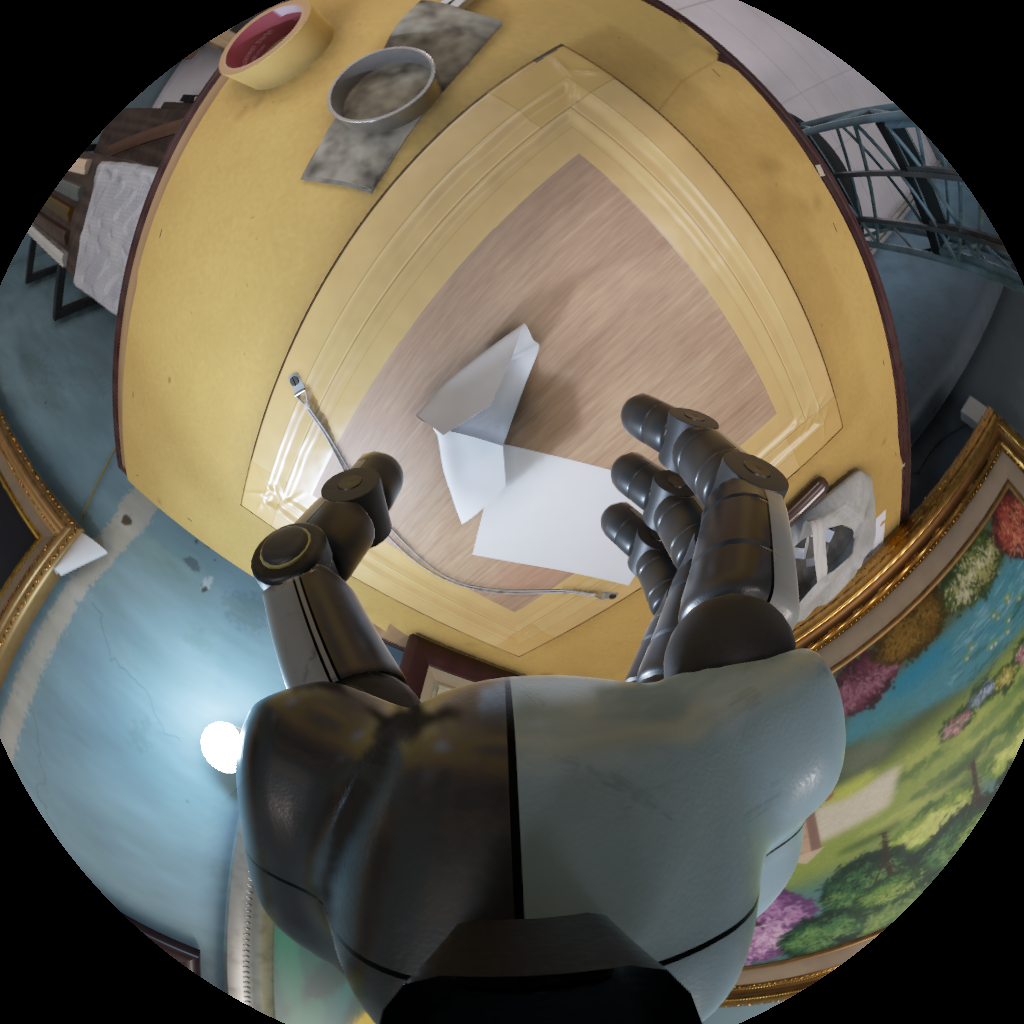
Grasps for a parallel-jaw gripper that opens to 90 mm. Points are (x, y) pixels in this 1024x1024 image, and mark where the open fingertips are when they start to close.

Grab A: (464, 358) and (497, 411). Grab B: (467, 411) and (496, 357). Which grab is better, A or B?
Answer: A

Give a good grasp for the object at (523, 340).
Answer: [[461, 361], [499, 407]]

